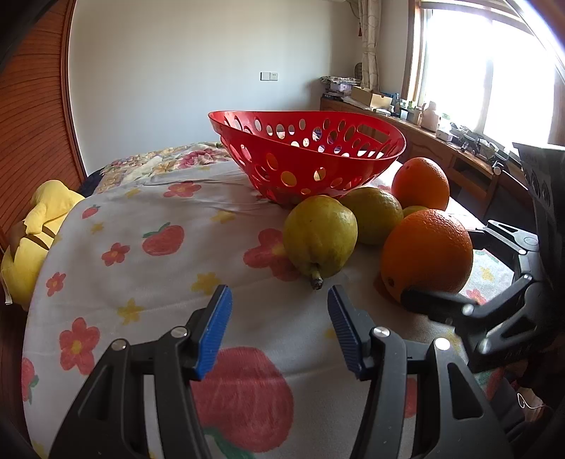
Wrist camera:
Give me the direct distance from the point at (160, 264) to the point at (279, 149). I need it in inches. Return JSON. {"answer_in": 5.8}
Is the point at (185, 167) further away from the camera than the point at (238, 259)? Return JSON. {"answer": true}
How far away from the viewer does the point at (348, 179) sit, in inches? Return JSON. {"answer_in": 7.4}
